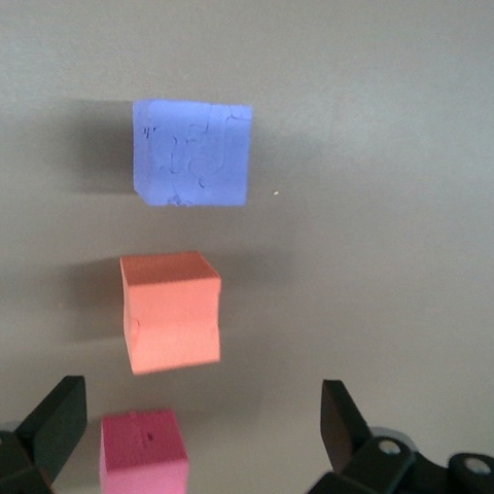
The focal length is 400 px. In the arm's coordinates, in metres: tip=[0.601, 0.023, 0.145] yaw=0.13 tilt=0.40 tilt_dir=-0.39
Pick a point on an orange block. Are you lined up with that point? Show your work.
Orange block: at (169, 326)
Going straight down, the gripper lands at: (159, 310)
Gap right in the picture ≈ 0.006 m
Gap up in the picture ≈ -0.013 m
Picture right, in the arm's axes = (cos(yaw), sin(yaw)) = (cos(0.13), sin(0.13)) = (0.992, 0.130)
Picture up, in the arm's axes = (-sin(yaw), cos(yaw)) = (-0.130, 0.992)
Move = gap right · picture right + gap up · picture up = 0.006 · (0.992, 0.130) + (-0.013) · (-0.130, 0.992) = (0.008, -0.012) m
Goal = tip + move = (0.601, 0.023) + (0.008, -0.012) = (0.609, 0.011) m
Distance to move = √(0.008² + (-0.012)²) = 0.014 m
Lined up (within 0.02 m)? 0.014 < 0.02, so yes
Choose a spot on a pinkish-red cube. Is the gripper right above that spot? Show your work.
Pinkish-red cube: at (143, 453)
Going straight down, the gripper lands at: (159, 310)
Gap right in the picture ≈ -0.017 m
Gap up in the picture ≈ -0.122 m
Picture right, in the arm's axes = (cos(yaw), sin(yaw)) = (cos(0.13), sin(0.13)) = (0.992, 0.130)
Picture up, in the arm's axes = (-sin(yaw), cos(yaw)) = (-0.130, 0.992)
Move = gap right · picture right + gap up · picture up = -0.017 · (0.992, 0.130) + (-0.122) · (-0.130, 0.992) = (-0.001, -0.123) m
Goal = tip + move = (0.601, 0.023) + (-0.001, -0.123) = (0.600, -0.100) m
Distance to move = √((-0.001)² + (-0.123)²) = 0.123 m
Lined up (within 0.02 m)? 0.123 ≥ 0.02, so no
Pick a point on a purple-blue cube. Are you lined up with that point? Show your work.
Purple-blue cube: at (193, 151)
Going straight down, the gripper lands at: (159, 310)
Gap right in the picture ≈ 0.026 m
Gap up in the picture ≈ 0.096 m
Picture right, in the arm's axes = (cos(yaw), sin(yaw)) = (cos(0.13), sin(0.13)) = (0.992, 0.130)
Picture up, in the arm's axes = (-sin(yaw), cos(yaw)) = (-0.130, 0.992)
Move = gap right · picture right + gap up · picture up = 0.026 · (0.992, 0.130) + 0.096 · (-0.130, 0.992) = (0.013, 0.099) m
Goal = tip + move = (0.601, 0.023) + (0.013, 0.099) = (0.614, 0.122) m
Distance to move = √(0.013² + 0.099²) = 0.100 m
Lined up (within 0.02 m)? 0.100 ≥ 0.02, so no
